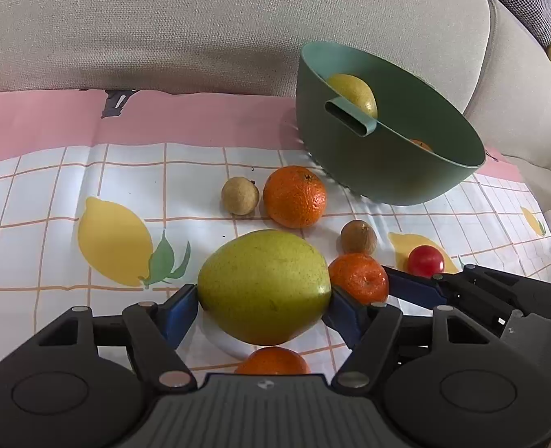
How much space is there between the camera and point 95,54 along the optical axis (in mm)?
246

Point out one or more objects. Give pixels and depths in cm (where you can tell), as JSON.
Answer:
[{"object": "checked cloth", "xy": [39, 190], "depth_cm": 17.4}, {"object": "big green pear", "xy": [263, 286], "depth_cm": 11.8}, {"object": "lemon", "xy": [352, 93]}, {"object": "green bowl", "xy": [385, 174], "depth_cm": 20.0}, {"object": "orange", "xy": [272, 359], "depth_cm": 13.5}, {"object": "red tomato", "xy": [425, 261], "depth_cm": 21.7}]

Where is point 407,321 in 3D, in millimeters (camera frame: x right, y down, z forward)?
(45, 33, 92)

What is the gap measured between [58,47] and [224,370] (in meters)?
0.350

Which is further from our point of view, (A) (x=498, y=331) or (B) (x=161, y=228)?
(B) (x=161, y=228)

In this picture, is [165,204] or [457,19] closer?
[165,204]

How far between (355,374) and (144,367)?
0.050m

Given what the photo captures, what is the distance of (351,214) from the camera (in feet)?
0.797

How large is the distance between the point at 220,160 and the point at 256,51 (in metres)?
0.156

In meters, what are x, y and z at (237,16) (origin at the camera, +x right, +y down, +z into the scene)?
(-0.038, -0.219, 0.266)

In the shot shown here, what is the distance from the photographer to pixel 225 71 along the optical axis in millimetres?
305

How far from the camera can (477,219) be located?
305mm

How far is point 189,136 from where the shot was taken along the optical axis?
0.793 feet

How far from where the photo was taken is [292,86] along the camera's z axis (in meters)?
0.339

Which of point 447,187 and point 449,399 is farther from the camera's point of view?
point 447,187

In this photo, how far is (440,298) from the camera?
0.161m

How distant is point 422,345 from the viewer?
0.289 feet

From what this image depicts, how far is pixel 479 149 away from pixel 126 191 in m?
0.302
